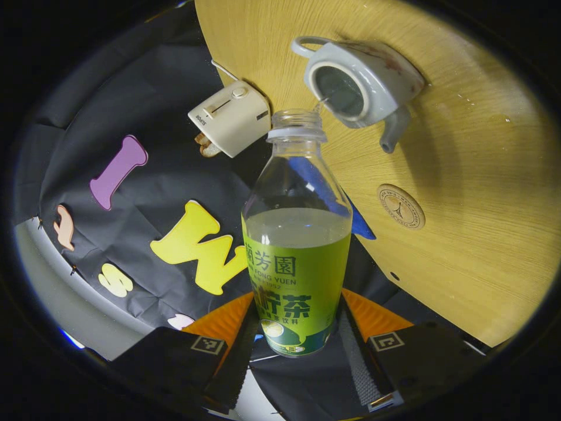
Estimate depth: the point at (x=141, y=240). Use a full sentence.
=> The z-distance from the camera to the point at (x=141, y=240) is 558 millimetres.
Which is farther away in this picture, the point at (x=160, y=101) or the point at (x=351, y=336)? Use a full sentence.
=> For the point at (x=160, y=101) versus the point at (x=351, y=336), the deeper object is the point at (x=160, y=101).
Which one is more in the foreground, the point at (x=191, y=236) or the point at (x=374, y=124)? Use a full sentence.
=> Comparing the point at (x=191, y=236) and the point at (x=374, y=124), the smaller distance from the camera belongs to the point at (x=374, y=124).
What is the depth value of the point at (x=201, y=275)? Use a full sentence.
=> The photo places the point at (x=201, y=275) at a depth of 615 millimetres.
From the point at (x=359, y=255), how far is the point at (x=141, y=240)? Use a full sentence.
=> The distance of the point at (x=359, y=255) from the point at (x=141, y=240) is about 853 millimetres.
